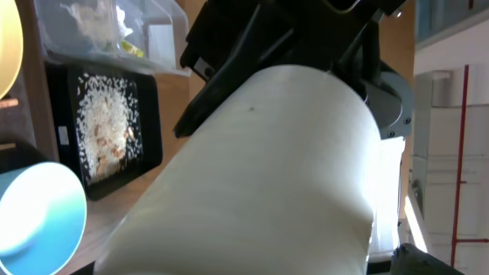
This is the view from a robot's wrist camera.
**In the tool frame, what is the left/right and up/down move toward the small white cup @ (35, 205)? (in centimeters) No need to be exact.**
27 cm left, then 12 cm down.

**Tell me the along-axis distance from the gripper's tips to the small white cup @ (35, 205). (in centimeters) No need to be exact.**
Around 20 cm.

